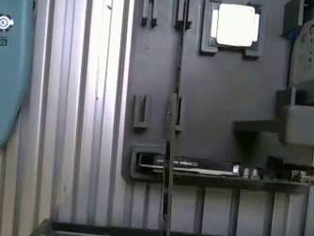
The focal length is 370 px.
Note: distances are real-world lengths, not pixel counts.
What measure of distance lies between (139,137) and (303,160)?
18.2 cm

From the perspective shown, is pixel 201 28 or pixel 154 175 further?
pixel 201 28

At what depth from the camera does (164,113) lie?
0.401 metres

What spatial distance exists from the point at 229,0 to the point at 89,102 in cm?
18.5

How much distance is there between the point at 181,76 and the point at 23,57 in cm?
16.4

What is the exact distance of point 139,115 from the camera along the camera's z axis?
39.0 cm

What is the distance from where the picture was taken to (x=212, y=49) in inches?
15.62

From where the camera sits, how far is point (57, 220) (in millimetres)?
392

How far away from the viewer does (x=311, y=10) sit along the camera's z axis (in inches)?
14.86

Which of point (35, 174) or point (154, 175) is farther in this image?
point (35, 174)

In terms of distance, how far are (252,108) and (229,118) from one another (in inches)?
1.07

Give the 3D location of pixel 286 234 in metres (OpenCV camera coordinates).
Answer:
(0.144, 0.130, 0.411)

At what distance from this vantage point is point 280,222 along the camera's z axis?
412 millimetres

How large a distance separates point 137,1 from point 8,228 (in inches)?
11.10

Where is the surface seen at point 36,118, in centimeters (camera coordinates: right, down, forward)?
(-13.1, 0.0, 39.5)

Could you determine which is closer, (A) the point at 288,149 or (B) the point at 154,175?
(B) the point at 154,175

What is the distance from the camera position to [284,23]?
1.354ft

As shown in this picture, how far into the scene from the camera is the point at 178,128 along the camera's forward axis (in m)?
0.379

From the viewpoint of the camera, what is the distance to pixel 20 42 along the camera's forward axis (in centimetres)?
35.9

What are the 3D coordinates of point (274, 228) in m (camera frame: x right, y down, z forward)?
(0.130, 0.123, 0.411)

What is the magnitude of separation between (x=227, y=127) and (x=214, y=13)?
120 mm
